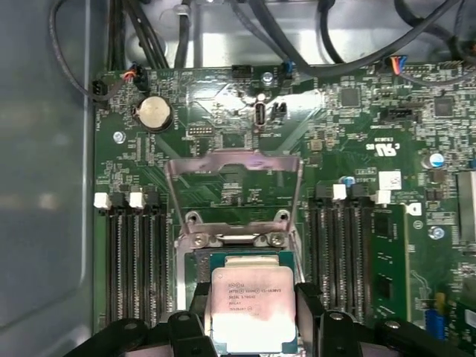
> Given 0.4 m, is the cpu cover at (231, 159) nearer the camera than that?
Yes
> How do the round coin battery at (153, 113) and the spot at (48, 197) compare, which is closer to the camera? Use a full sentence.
In the depth comparison of the round coin battery at (153, 113) and the spot at (48, 197), the closer one is the spot at (48, 197).
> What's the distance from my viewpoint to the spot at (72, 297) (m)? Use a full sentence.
The z-distance from the camera to the spot at (72, 297) is 0.163 m.
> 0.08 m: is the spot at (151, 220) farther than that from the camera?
Yes
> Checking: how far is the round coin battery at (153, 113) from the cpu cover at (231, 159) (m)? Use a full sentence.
The distance from the round coin battery at (153, 113) to the cpu cover at (231, 159) is 0.056 m.
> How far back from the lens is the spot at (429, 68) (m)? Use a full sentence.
In camera coordinates, the spot at (429, 68) has a depth of 0.185 m.
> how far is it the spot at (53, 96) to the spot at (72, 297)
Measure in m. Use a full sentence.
The spot at (53, 96) and the spot at (72, 297) are 0.110 m apart.
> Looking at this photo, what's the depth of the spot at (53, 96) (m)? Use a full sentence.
In this image, the depth of the spot at (53, 96) is roughly 0.152 m.
